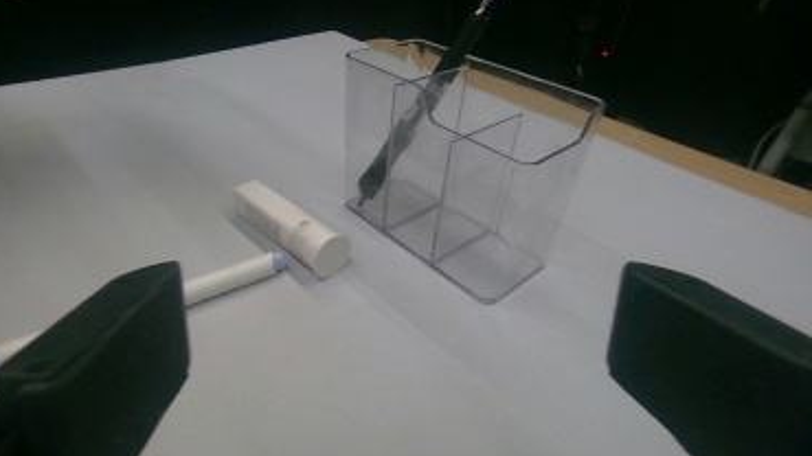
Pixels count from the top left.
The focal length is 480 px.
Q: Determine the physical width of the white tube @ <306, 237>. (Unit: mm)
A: 22 mm.
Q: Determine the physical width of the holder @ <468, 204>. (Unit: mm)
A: 128 mm.
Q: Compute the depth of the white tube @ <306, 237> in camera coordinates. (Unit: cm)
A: 26.3 cm.
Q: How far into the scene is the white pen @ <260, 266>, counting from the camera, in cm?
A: 26.2 cm.
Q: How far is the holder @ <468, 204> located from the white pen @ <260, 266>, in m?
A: 0.115 m.
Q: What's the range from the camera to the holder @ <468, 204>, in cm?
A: 23.7 cm.
